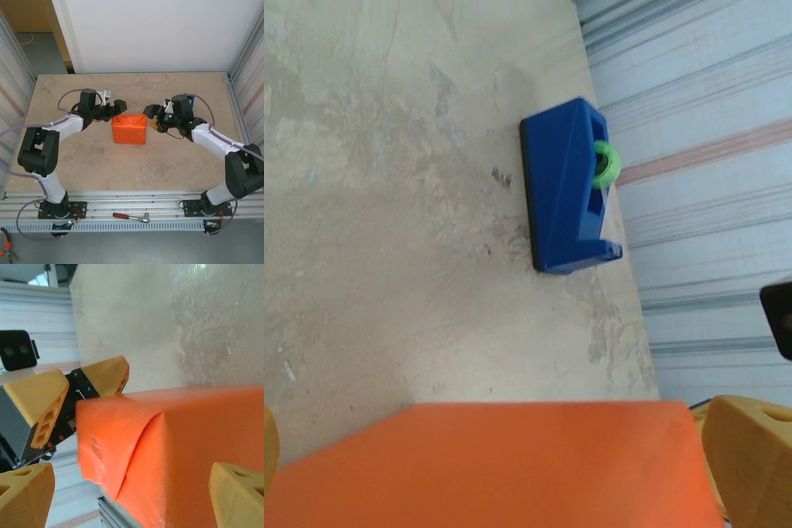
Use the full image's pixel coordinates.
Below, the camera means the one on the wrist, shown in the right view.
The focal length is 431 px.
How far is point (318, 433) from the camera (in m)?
0.201
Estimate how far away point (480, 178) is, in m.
0.348
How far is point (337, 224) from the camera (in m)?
0.230
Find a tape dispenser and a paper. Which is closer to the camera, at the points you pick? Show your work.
Tape dispenser: at (569, 187), depth ~ 38.1 cm
Paper: at (486, 484), depth ~ 12.4 cm
Compare the depths: 12.4 < 38.1
Closer: paper
